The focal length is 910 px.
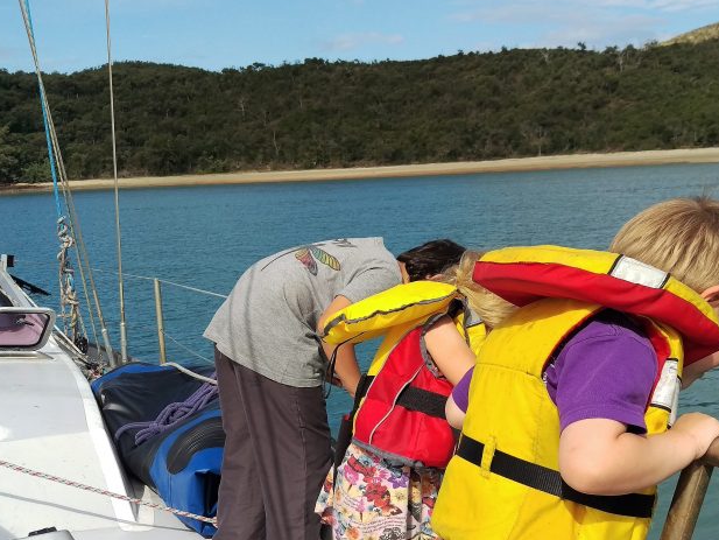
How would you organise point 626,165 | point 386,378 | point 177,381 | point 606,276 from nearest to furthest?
point 606,276, point 386,378, point 177,381, point 626,165

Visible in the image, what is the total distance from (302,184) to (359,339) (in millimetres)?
67126

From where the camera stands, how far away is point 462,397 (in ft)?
5.87

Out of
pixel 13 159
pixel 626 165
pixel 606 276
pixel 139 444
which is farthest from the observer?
pixel 626 165

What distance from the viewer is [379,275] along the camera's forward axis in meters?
2.67

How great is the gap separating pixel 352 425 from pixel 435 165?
3001 inches

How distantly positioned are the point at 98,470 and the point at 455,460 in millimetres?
2365

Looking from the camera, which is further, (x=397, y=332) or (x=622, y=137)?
(x=622, y=137)

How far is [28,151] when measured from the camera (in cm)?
5643

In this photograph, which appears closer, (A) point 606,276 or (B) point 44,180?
(A) point 606,276

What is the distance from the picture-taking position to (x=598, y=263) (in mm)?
1442

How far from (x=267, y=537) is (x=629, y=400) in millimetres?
1896

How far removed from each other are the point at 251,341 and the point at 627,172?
61.6 metres

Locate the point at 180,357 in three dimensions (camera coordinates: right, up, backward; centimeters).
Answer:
(-239, -116, -1209)

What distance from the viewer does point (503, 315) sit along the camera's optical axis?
1704 millimetres

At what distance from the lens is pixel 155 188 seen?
235ft

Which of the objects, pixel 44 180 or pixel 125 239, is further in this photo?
pixel 44 180

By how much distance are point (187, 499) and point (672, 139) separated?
7606cm

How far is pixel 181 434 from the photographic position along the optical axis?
12.0ft

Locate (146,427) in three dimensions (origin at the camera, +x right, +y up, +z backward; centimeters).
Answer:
(-93, -69, -396)

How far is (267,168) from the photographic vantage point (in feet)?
259

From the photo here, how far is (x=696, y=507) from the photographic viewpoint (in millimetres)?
1548

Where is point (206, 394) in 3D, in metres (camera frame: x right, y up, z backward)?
(-0.70, -0.57, -4.14)
